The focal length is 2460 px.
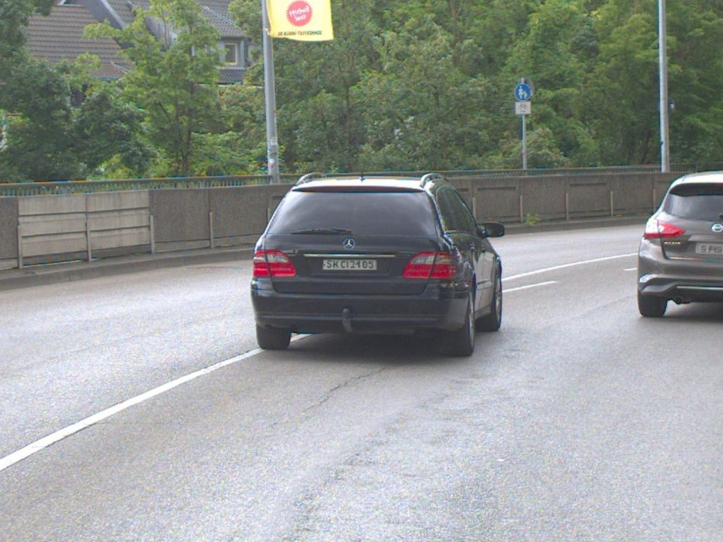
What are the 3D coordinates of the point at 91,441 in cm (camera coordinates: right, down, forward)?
(-155, 97, 1413)

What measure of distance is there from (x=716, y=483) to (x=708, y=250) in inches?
465

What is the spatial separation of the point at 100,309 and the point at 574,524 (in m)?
14.6

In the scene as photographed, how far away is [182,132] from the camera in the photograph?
5256cm

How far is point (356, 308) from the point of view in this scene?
19.2m

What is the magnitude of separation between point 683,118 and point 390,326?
50.0 m

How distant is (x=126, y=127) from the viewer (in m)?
45.3

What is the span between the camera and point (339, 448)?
1427 centimetres

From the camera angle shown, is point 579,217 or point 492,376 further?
point 579,217

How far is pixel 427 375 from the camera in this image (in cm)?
1885

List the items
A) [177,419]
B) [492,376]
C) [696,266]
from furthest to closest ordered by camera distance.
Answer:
[696,266] > [492,376] > [177,419]

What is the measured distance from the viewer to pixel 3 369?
18.5 metres

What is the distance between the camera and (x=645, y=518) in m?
11.7

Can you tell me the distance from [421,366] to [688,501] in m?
7.50

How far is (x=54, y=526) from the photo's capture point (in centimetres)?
1091

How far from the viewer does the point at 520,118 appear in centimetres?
6725

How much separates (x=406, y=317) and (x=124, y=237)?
13.8 metres

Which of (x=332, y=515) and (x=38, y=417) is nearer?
(x=332, y=515)

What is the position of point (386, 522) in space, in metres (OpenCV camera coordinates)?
(0.12, 1.16, 11.50)

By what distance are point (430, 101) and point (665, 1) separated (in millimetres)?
8160

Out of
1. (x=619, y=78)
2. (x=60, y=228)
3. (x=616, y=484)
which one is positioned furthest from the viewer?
(x=619, y=78)

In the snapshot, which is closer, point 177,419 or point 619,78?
point 177,419

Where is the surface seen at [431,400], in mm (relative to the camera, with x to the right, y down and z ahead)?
(490, 895, 17152)
